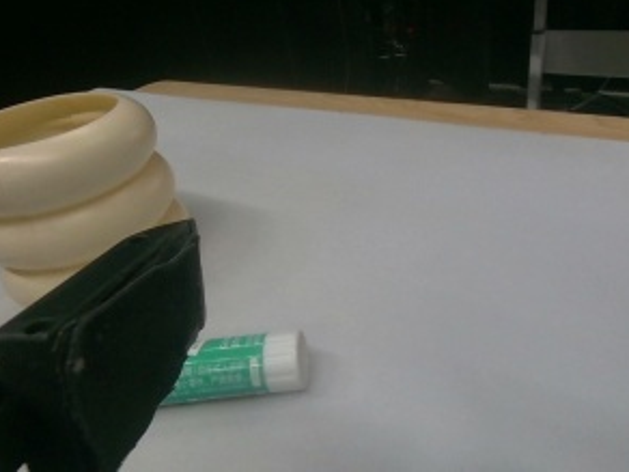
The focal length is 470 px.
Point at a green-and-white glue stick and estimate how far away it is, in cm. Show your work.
Position in the image: (255, 363)
Edges: (230, 336), (236, 394)
Apparent span = sqrt((236 - 230)**2 + (394 - 336)**2) = 58 px
Actual span ~ 2.4 cm
Depth = focal length * actual span / apparent span = 470 * 2.4 / 58 = 19.4 cm
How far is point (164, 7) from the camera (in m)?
1.178
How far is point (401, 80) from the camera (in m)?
2.000
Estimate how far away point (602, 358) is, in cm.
20.3
